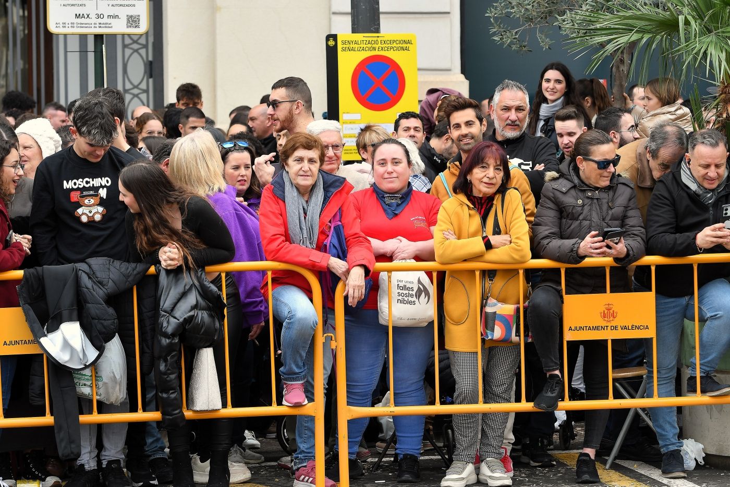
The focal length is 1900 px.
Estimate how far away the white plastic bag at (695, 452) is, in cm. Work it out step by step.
Edges: (691, 438), (691, 470)
Actual span ≈ 19.9 cm
Apparent span = 470 - 438 = 32 px
Distance from the camera = focal length × actual span / apparent span = 1900 × 19.9 / 32 = 1181.6 cm
